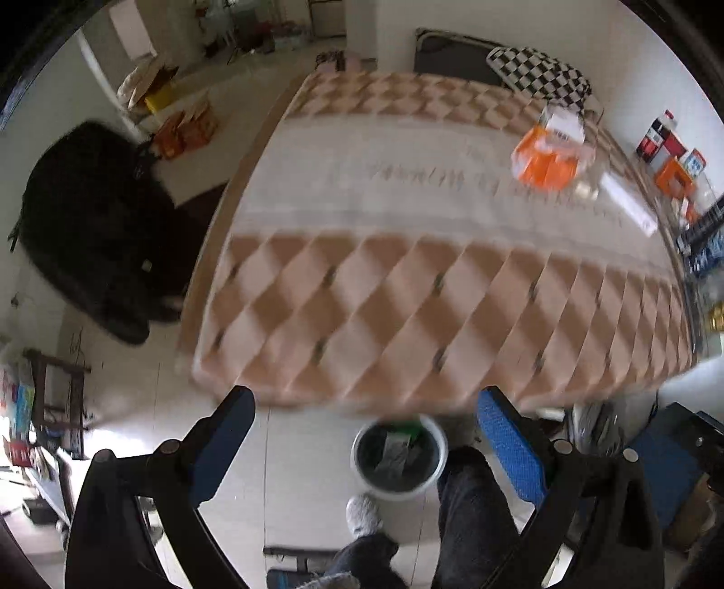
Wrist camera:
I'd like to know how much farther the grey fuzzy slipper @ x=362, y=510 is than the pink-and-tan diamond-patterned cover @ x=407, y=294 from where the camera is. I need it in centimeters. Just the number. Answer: 46.1
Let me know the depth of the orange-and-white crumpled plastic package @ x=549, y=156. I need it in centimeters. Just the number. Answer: 29.0
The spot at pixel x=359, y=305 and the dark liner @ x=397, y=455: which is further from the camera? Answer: dark liner @ x=397, y=455
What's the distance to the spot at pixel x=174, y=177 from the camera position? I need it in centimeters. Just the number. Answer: 139.0
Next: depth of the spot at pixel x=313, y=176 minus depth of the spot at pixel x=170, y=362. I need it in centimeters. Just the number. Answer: -66.9
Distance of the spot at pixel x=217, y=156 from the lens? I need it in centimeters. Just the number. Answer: 140.3
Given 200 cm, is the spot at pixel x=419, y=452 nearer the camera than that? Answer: yes
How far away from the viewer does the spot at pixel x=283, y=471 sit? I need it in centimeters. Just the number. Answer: 86.5
